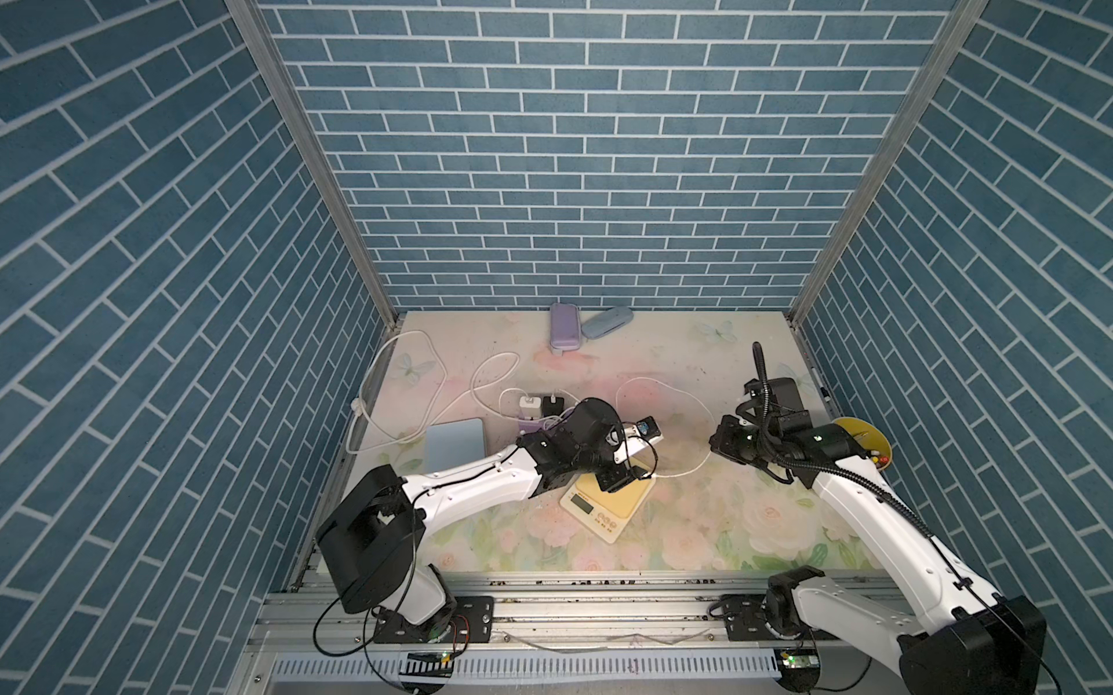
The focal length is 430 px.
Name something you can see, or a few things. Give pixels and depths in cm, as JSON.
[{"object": "white charger adapter", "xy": [531, 406], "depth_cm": 94.0}, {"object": "black charger adapter", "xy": [550, 409], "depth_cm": 95.0}, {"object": "power strip white cord", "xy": [435, 413], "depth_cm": 101.7}, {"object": "grey blue case", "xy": [613, 319], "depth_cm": 119.8}, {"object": "purple case", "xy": [565, 328], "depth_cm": 117.6}]
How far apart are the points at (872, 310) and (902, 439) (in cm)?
29.1
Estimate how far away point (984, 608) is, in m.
0.400
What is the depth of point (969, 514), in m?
0.722
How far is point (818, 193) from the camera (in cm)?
98.3
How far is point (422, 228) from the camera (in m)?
1.052
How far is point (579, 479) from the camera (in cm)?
89.1
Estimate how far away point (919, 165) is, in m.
0.831
